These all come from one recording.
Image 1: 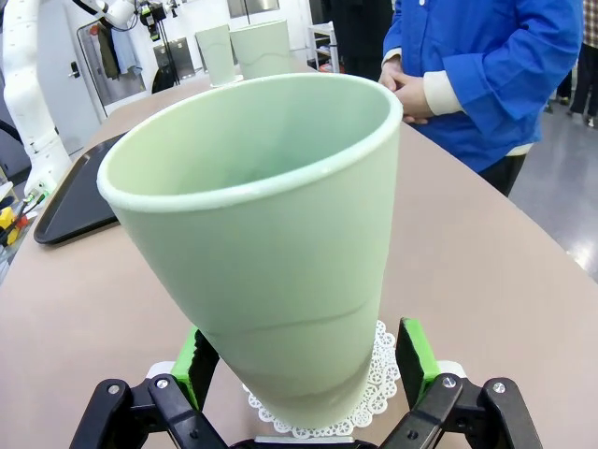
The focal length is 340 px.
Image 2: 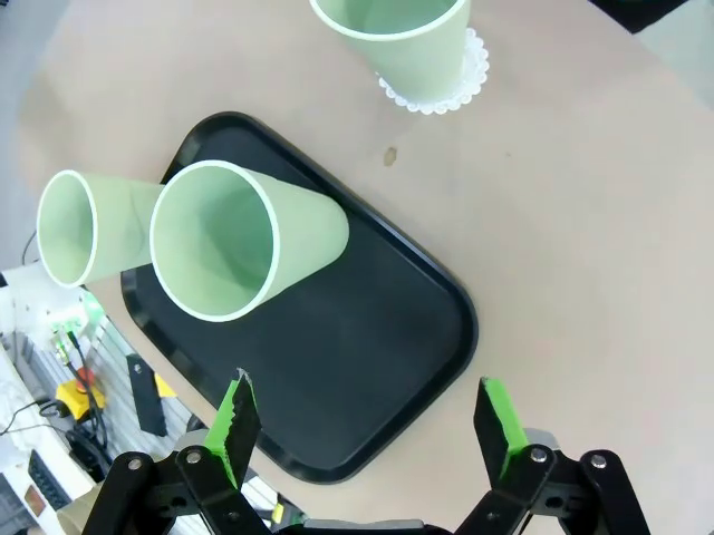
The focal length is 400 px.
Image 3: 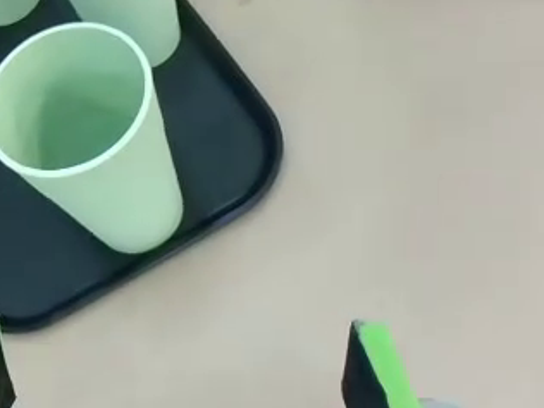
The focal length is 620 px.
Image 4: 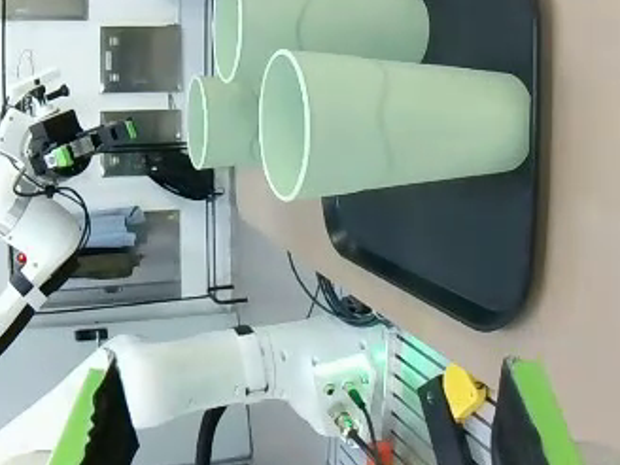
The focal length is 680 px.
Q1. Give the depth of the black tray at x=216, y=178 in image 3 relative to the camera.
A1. Looks like 17.1 inches.

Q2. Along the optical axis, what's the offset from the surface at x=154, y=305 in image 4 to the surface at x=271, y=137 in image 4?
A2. I'd say -154.4 inches.

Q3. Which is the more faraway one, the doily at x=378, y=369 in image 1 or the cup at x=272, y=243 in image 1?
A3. I think the doily.

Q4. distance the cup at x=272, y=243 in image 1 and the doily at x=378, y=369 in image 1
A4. I'd say 6.3 inches.

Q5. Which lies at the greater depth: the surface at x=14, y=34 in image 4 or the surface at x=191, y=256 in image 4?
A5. The surface at x=191, y=256 in image 4.

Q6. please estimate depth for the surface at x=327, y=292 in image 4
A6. About 40.7 inches.

